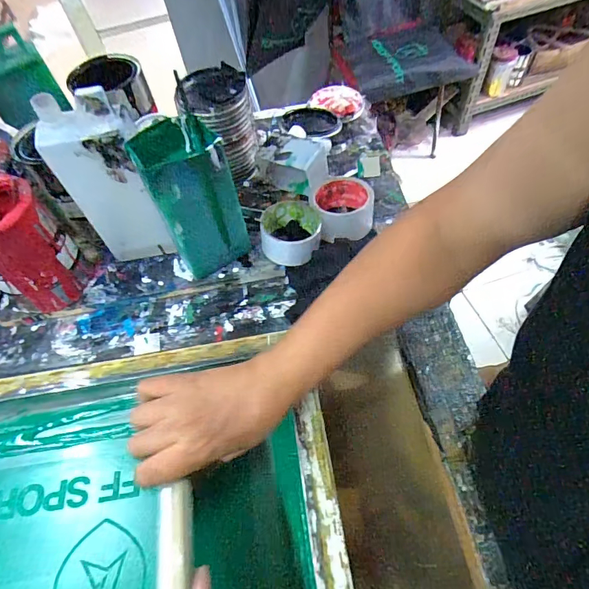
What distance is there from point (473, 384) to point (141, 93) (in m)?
0.648

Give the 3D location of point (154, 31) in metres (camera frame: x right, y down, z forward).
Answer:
(-0.630, -1.180, 1.884)

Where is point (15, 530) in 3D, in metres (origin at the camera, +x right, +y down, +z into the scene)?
(-0.291, 0.248, 0.408)

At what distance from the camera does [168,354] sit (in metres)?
0.469

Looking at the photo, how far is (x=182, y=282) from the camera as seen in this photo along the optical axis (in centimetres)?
56.1

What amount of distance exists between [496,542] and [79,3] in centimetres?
218.3

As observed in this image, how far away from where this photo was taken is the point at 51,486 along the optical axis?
43.2 cm

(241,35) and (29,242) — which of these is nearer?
(29,242)

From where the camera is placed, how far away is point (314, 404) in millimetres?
414

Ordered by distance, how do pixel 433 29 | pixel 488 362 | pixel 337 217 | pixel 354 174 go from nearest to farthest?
pixel 337 217 < pixel 354 174 < pixel 488 362 < pixel 433 29

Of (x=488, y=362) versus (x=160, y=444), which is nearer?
(x=160, y=444)

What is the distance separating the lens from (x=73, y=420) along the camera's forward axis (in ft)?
1.544

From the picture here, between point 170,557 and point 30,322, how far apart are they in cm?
41.7

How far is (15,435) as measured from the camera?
1.530 ft

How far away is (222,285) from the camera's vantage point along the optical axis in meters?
0.562

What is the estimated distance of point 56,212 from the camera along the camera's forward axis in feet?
1.904

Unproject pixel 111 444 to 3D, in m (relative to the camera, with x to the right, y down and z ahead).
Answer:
(-0.209, 0.174, 0.451)

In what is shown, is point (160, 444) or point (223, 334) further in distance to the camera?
point (223, 334)

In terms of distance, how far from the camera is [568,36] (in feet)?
5.915

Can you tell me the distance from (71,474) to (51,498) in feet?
0.093

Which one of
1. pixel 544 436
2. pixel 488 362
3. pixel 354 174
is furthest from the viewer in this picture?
pixel 488 362

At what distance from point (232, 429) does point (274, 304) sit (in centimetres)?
23.4

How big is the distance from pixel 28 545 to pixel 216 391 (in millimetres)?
277
